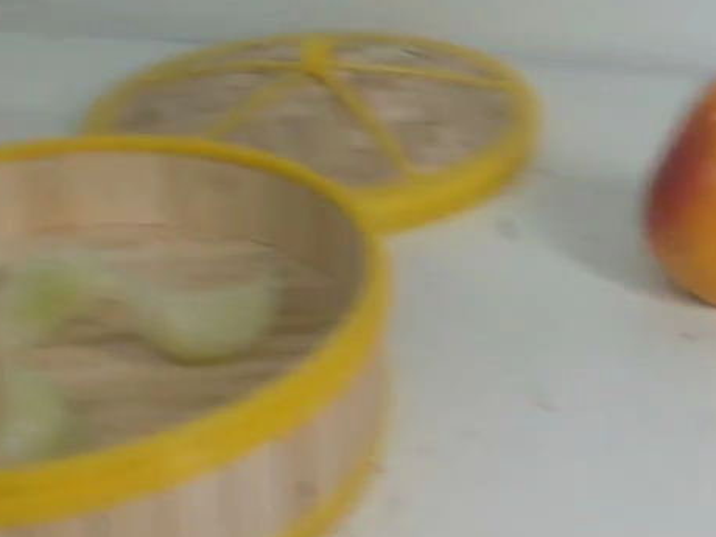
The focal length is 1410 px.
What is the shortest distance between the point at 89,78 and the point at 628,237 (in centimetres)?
33.1

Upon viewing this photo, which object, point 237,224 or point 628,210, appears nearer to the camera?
point 237,224

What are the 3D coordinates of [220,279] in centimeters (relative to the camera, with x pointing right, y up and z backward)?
(-5.0, -0.4, -52.5)

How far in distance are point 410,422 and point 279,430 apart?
0.099 m

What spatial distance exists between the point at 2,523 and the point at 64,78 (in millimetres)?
450

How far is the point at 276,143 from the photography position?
2.082ft

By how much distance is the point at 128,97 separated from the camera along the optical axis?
700 millimetres

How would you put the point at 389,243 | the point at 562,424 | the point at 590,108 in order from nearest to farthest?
the point at 562,424, the point at 389,243, the point at 590,108

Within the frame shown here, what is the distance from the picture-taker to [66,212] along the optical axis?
56.3cm

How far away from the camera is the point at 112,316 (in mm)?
512

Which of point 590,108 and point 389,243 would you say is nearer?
point 389,243

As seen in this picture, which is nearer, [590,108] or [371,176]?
[371,176]

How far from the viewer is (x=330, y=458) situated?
432mm

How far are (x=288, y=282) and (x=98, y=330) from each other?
6.8 centimetres

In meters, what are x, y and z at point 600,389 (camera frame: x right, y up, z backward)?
(0.088, -0.044, -0.506)

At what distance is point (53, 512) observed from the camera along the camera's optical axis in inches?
14.84

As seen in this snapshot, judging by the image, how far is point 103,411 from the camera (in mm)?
456

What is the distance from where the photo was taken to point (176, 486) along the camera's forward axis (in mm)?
388

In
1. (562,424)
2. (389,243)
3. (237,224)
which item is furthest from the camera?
(389,243)

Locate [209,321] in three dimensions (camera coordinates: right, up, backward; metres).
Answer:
(-0.049, -0.018, -0.472)

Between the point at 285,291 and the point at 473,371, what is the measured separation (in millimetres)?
76

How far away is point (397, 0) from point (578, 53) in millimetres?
107

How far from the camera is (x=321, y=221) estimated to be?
1.691 feet
